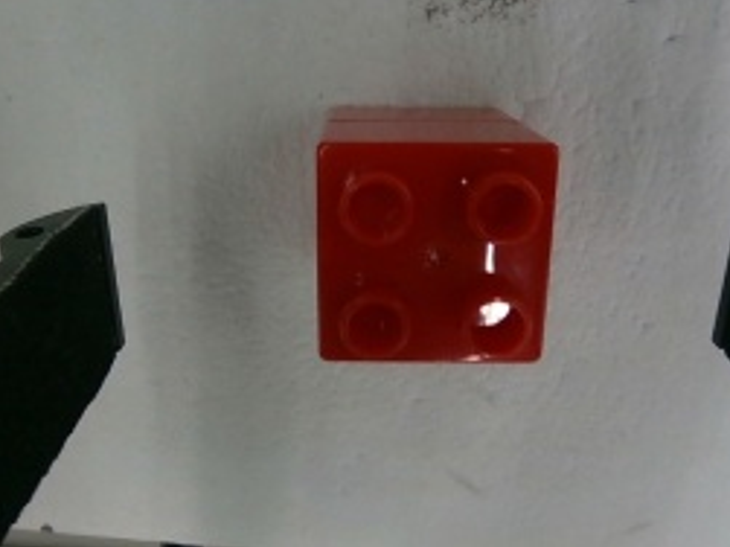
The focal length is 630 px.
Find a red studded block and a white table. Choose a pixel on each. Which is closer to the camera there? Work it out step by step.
Red studded block: at (437, 240), depth ≈ 8.1 cm
White table: at (27, 27), depth ≈ 11.5 cm
Compare the depths: 8.1 < 11.5
Closer to the camera: red studded block
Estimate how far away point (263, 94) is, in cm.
11.8
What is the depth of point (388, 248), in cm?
8.2
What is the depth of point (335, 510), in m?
0.142
